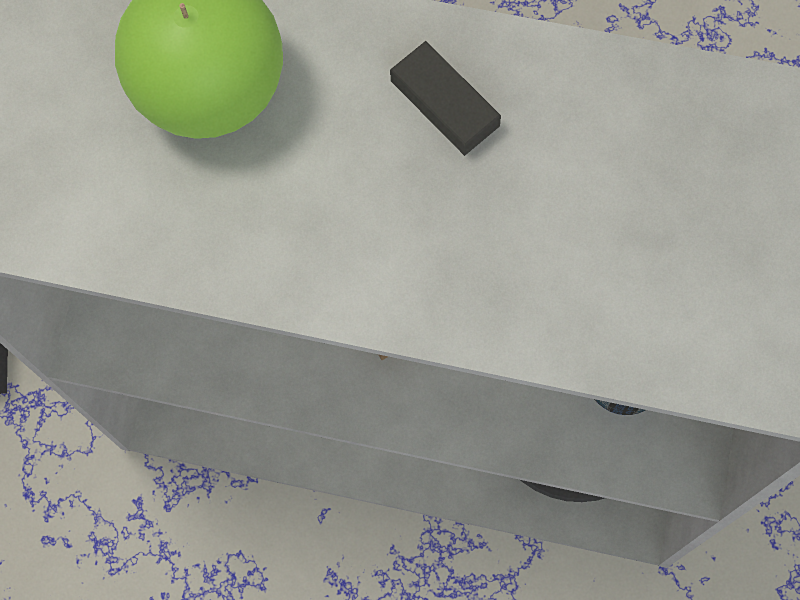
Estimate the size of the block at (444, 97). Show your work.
Real span ~ 5.9 cm
Opposite edges: (405, 58), (485, 138)
Span in pixels = sqrt((485 - 405)**2 + (138 - 58)**2) = 113 px
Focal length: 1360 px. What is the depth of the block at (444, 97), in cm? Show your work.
Distance = focal length * real span / span in pixels = 1360 * 5.9 / 113 = 71.0 cm
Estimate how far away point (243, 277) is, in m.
0.688
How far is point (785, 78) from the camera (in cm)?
71.3
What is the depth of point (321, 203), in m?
0.699
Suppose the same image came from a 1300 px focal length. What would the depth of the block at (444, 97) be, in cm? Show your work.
Distance = focal length * real span / span in pixels = 1300 * 5.9 / 113 = 67.9 cm
